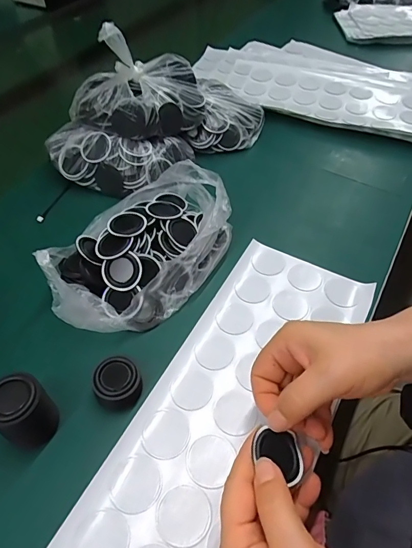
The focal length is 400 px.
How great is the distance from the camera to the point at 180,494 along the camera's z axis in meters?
0.290

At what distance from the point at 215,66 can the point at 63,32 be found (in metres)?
0.441

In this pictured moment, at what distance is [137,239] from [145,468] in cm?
20.5

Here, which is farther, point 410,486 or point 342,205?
point 342,205

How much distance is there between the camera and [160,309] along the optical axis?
384 millimetres

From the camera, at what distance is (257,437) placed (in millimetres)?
260

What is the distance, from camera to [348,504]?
37.5cm

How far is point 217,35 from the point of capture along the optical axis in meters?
1.202

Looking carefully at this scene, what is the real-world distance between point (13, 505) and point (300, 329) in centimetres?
24.2

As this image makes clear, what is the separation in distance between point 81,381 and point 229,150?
0.364m

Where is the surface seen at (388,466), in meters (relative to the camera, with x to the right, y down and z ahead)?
(0.188, 0.198, 0.408)

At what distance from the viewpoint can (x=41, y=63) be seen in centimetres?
98.1

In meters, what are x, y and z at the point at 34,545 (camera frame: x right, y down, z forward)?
(-0.116, 0.184, 0.268)

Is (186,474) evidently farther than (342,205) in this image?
No

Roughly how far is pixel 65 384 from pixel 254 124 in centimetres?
42.0

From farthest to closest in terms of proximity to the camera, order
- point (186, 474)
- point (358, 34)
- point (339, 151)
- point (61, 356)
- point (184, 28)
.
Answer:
point (184, 28)
point (358, 34)
point (339, 151)
point (61, 356)
point (186, 474)

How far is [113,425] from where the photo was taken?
12.73 inches

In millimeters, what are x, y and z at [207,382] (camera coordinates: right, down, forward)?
(2, 95, 343)

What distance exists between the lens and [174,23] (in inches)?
49.41

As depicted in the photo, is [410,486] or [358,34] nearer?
[410,486]

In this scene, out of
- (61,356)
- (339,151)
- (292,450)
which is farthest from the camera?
(339,151)

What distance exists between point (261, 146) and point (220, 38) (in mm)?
832

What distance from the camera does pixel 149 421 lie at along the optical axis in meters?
0.322
